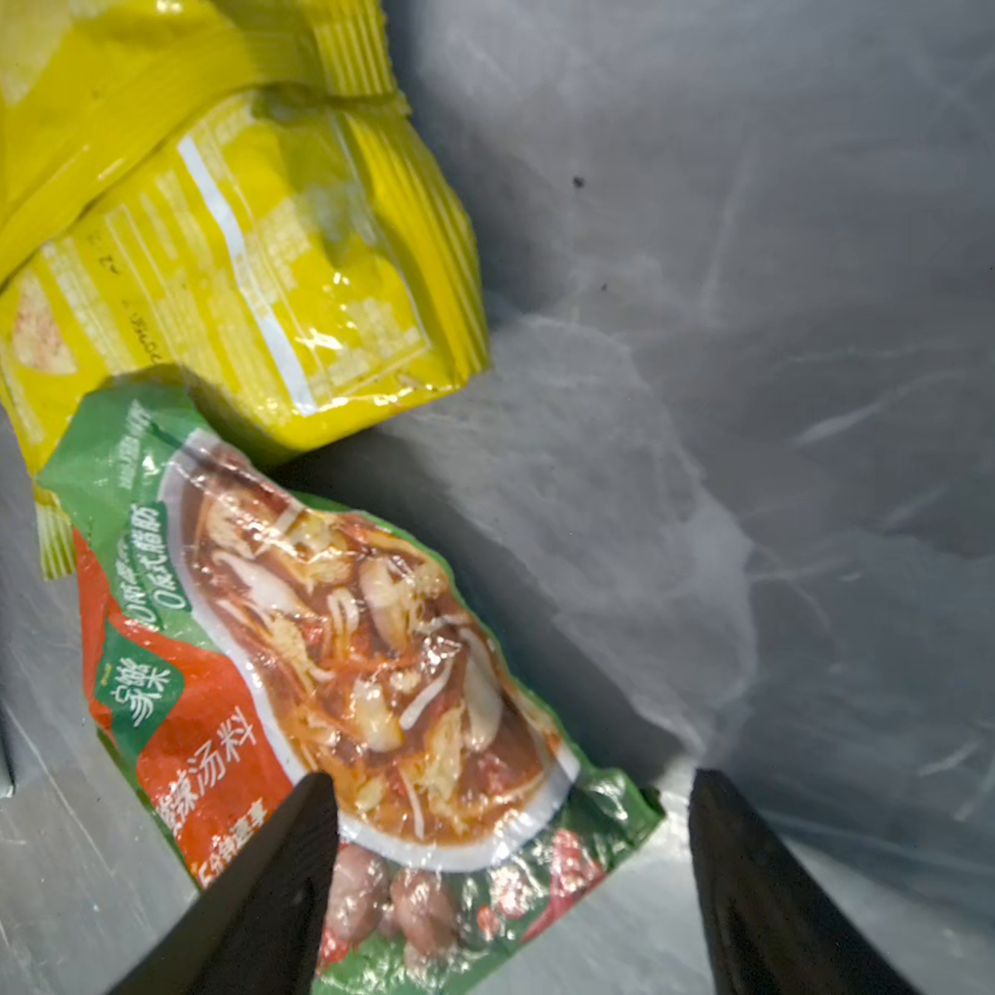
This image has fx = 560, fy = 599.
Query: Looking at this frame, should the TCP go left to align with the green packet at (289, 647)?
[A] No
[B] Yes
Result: B
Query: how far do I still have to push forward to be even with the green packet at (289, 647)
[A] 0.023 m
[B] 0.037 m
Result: A
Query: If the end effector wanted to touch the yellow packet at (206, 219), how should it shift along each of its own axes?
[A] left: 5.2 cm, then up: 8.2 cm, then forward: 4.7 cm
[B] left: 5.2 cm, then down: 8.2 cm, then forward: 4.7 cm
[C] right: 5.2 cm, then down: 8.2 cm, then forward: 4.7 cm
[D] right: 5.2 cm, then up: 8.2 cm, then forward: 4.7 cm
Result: A
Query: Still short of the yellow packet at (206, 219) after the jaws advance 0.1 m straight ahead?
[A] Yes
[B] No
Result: B
